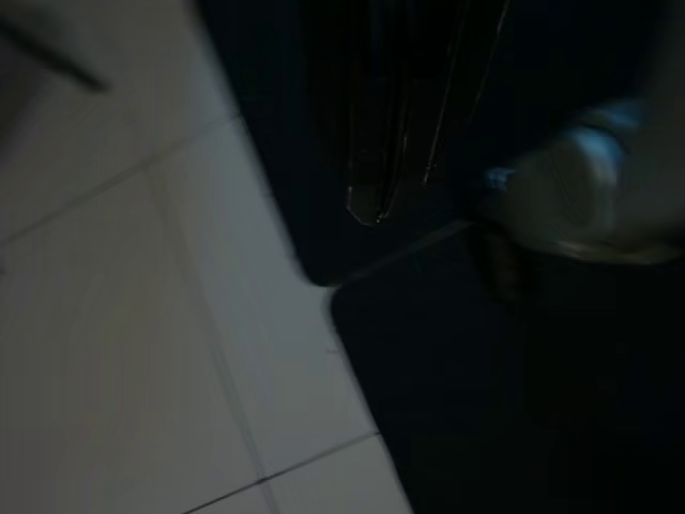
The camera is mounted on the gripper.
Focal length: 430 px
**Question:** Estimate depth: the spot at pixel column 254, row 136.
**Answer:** around 68.7 centimeters

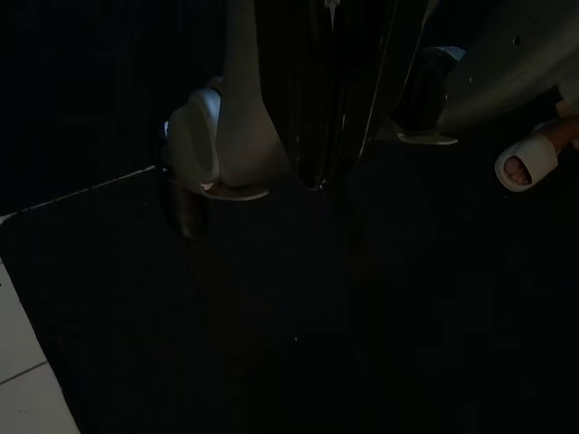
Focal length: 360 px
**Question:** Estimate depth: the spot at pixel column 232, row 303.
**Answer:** around 60.4 centimeters

